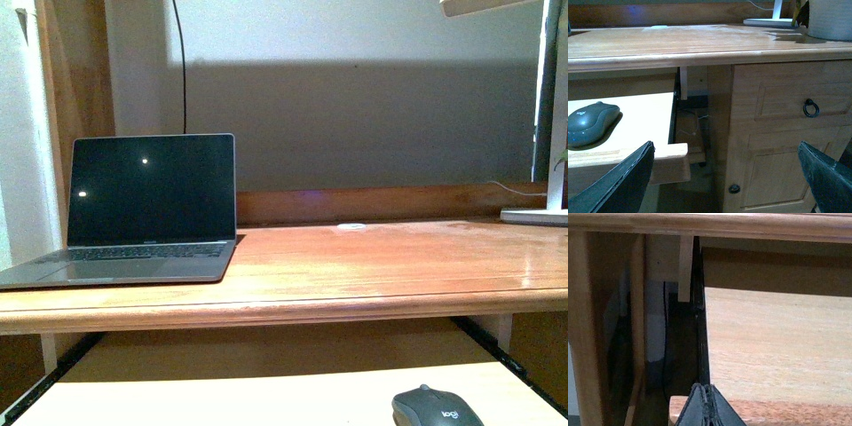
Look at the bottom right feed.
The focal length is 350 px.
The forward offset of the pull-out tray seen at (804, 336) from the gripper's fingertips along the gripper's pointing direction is 0.17m.
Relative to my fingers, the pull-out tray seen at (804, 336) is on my right.
